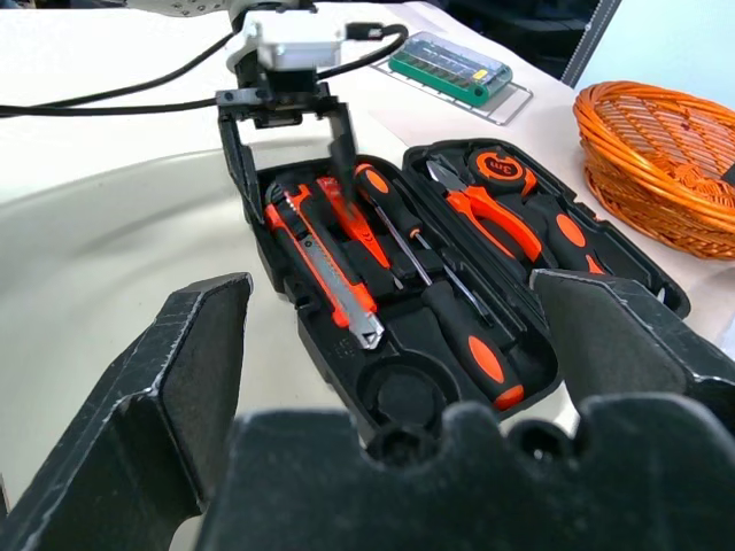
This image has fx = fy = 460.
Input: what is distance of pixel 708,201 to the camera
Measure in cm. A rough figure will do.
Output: 34 cm
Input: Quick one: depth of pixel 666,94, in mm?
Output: 484 mm
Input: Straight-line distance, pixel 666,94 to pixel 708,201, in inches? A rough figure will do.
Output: 8 in
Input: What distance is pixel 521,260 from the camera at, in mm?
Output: 337 mm
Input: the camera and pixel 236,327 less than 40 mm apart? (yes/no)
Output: no
